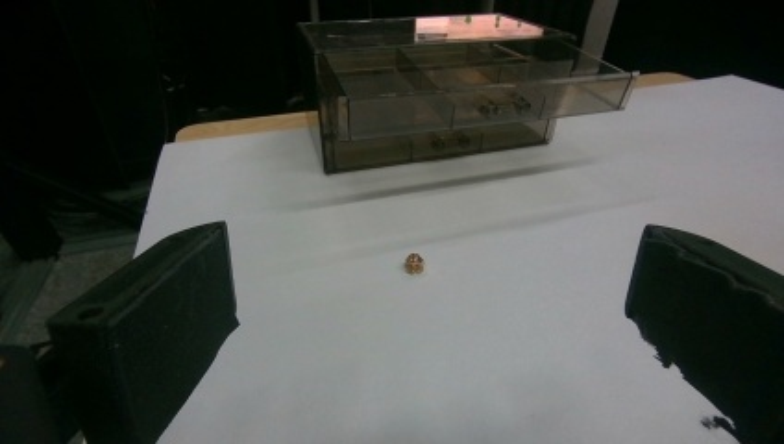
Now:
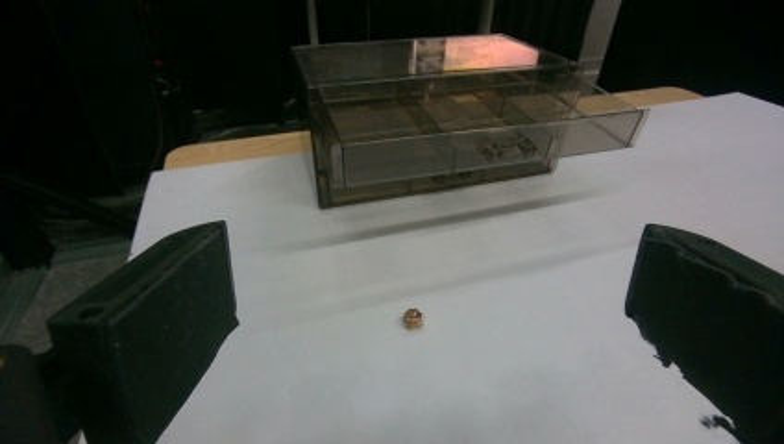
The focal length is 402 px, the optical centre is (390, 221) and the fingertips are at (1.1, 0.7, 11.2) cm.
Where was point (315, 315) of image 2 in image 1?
[320, 262]
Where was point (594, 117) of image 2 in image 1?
[586, 79]
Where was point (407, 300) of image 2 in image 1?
[409, 248]
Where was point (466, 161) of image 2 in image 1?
[464, 118]
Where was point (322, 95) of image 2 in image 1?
[328, 59]
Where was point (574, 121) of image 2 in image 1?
[566, 79]
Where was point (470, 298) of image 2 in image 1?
[469, 248]
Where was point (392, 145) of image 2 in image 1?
[394, 99]
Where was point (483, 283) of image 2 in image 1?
[482, 236]
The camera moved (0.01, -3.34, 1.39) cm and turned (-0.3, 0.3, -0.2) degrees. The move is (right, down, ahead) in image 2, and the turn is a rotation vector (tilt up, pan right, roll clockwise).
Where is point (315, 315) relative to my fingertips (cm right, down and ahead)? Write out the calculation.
Match in image 1: (320, 262)
Lens distortion: small
Corrected for the turn = (320, 262) rotated by (0.3, -0.3, 0.2) degrees = (318, 260)
Shift in y = 260 − 315 = -55 px
Pixels from centre = 260 − 221 = 39 px
Depth = (focal length × move down − pixels from centre × move ahead) / shift = (402 × (-3.34) − 39 × 1.39) / (-55) = (-1342.68 − 54.21) / (-55) = -1396.89 / (-55) = 25.4 cm
Right of the camera = (x − centre x) × depth / focal length = (315 − 390) × 25.4 / 402 = -4.7 cm
Down from the camera = (y − centre y) × depth / focal length = (315 − 221) × 25.4 / 402 = 5.9 cm
Offset = (right, down, depth) − fingertips = (-4.7, 5.9, 25.4) − (1.1, 0.7, 11.2) = (-5.8, 5.2, 14.2) cm
Is that point where the fingertips would close? no
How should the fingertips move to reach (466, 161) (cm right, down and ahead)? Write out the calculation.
Match in image 1: (464, 118)
Lens distortion: small
Corrected for the turn = (464, 118) rotated by (0.3, -0.3, 0.2) degrees = (462, 116)
Shift in y = 116 − 161 = -45 px
Pixels from centre = 116 − 221 = -105 px
Depth = (focal length × move down − pixels from centre × move ahead) / shift = (402 × (-3.34) − (-105) × 1.39) / (-45) = (-1342.68 − (-145.95)) / (-45) = -1196.73 / (-45) = 26.6 cm
Right of the camera = (x − centre x) × depth / focal length = (466 − 390) × 26.6 / 402 = 5.0 cm
Down from the camera = (y − centre y) × depth / focal length = (161 − 221) × 26.6 / 402 = -4.0 cm
Offset = (right, down, depth) − fingertips = (5.0, -4.0, 26.6) − (1.1, 0.7, 11.2) = (3.9, -4.7, 15.4) cm
Is that point where the fingertips would close? no
